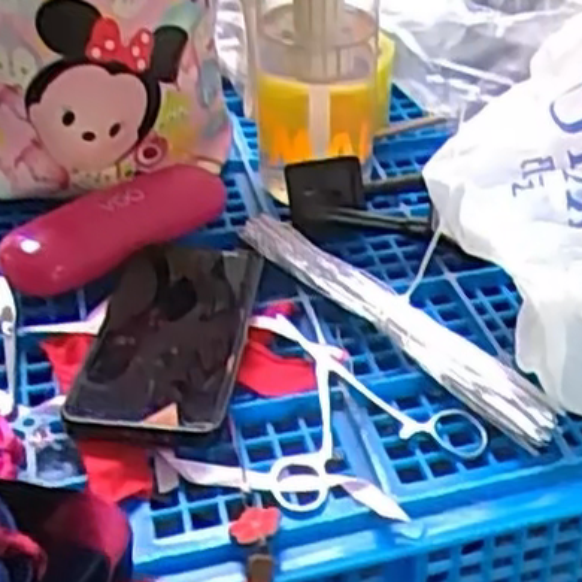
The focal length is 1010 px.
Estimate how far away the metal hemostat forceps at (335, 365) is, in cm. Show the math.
Edge pixels: (252, 319), (484, 449)
Real size: about 14.2 cm
Apparent size = sqrt((484 - 252)^2 + (449 - 319)^2) = 266 px
Depth = focal length * real size / apparent size = 1010 * 14.2 / 266 = 53.9 cm
